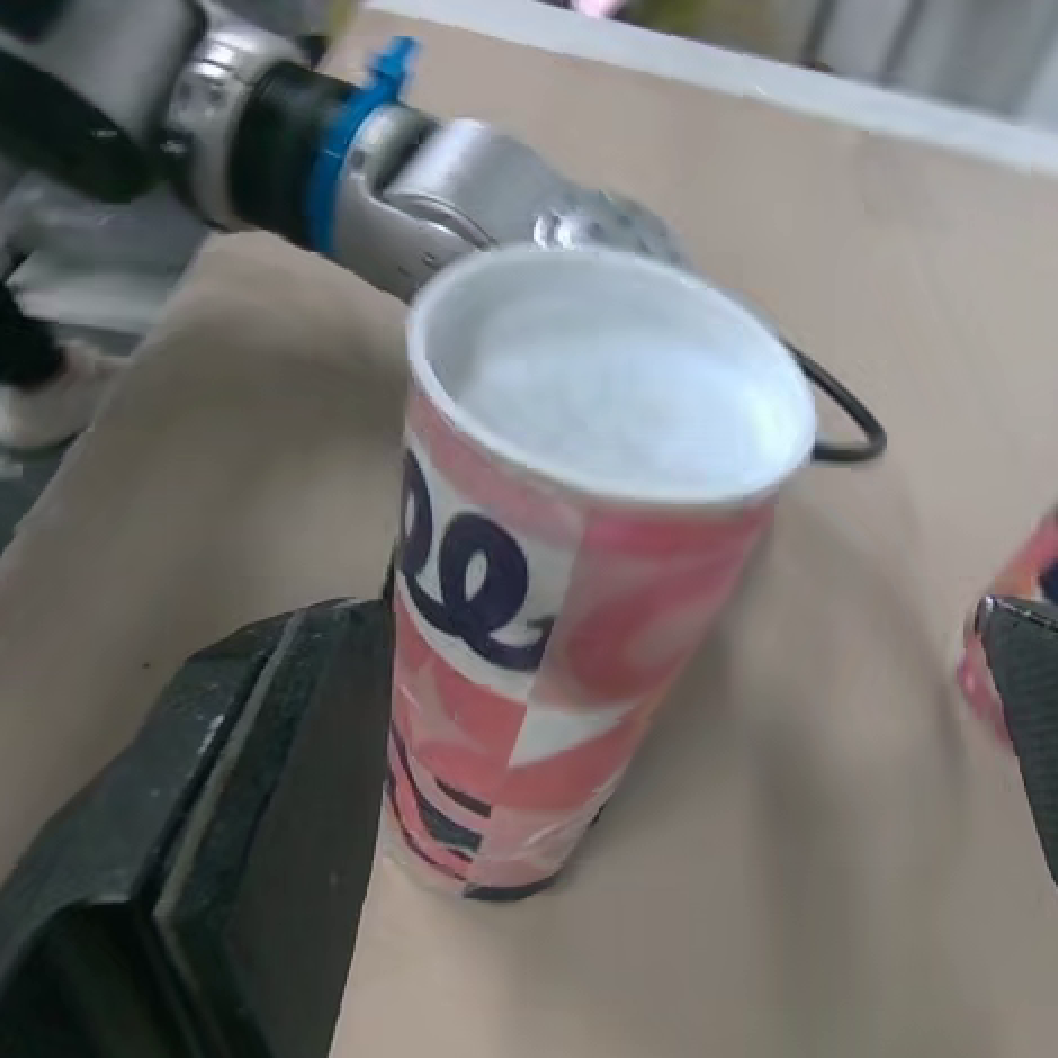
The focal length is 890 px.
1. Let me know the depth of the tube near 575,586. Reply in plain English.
Along the camera's viewing axis, the tube near 575,586 is 5 in out.
